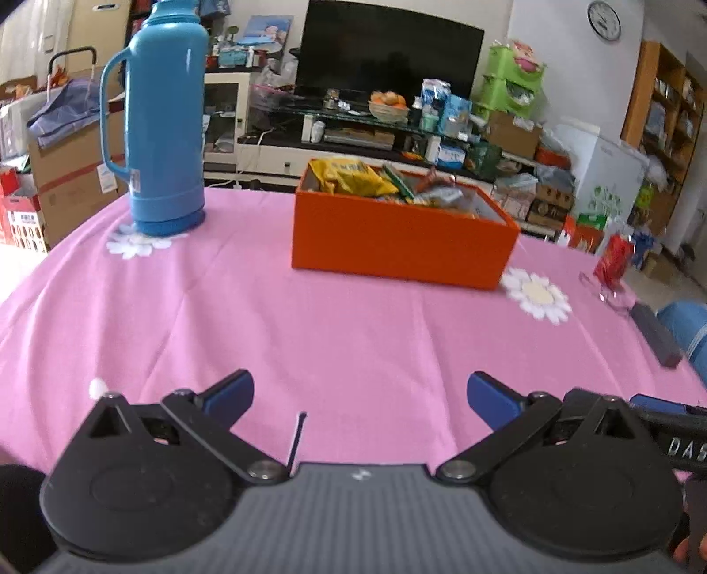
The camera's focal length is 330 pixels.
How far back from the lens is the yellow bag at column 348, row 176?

That's 16.6 inches.

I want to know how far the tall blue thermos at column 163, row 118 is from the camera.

The tall blue thermos at column 163, row 118 sits about 13.7 inches away.

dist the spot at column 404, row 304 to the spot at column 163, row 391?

Around 10.9 inches, point to point.

